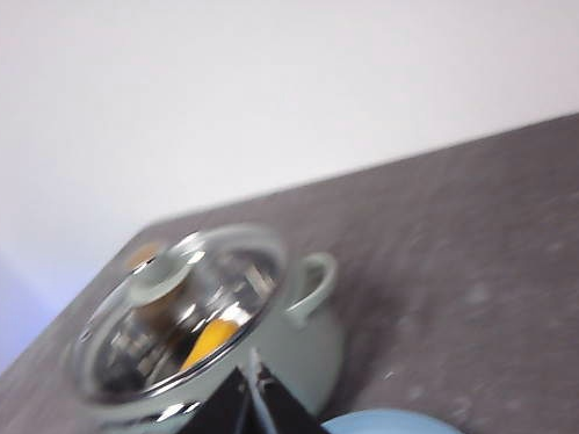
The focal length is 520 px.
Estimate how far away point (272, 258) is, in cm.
50.2
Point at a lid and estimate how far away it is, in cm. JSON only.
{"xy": [192, 301], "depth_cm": 59.4}
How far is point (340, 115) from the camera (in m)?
0.791
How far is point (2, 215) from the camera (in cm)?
136.8
